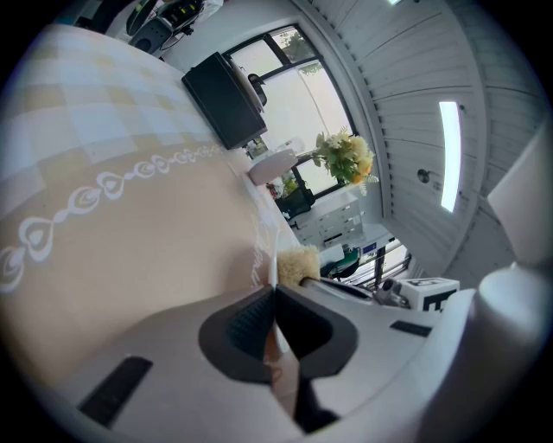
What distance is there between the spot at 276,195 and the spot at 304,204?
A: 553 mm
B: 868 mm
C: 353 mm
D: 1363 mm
A
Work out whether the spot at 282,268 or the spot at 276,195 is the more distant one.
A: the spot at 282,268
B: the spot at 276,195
B
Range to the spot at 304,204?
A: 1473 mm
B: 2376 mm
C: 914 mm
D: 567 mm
B
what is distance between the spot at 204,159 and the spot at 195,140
34 mm.
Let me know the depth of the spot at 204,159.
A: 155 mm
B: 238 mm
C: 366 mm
A
